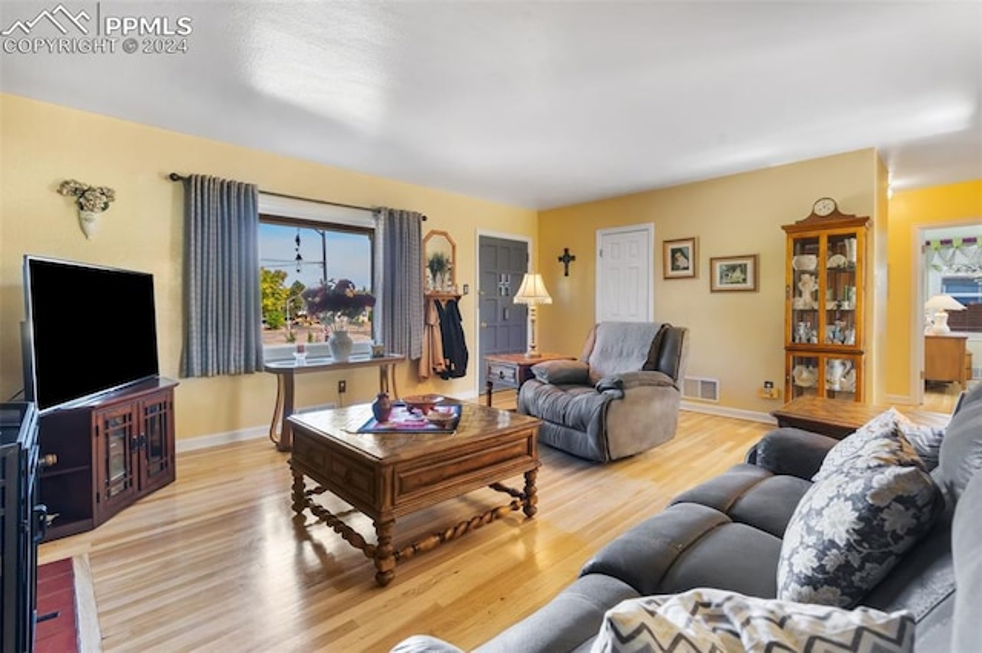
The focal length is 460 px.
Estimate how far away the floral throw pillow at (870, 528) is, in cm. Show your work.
Endpoints: (910, 466), (782, 600)
Real span ≈ 35.0 cm
Apparent span = √((910 − 782)² + (600 − 466)²) = 185 px
Distance from the camera = focal length × real span / apparent span = 460 × 35.0 / 185 = 87.0 cm
